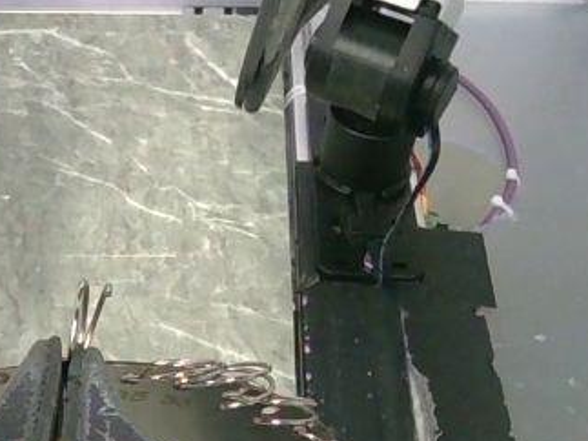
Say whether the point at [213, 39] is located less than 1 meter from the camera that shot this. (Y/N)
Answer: Y
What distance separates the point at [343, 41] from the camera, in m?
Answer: 0.502 meters
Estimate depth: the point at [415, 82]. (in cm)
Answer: 49.7 centimeters
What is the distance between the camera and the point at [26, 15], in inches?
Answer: 29.2 inches
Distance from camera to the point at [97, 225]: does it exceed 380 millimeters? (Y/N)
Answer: Y
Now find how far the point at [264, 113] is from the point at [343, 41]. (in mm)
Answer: 176 millimeters
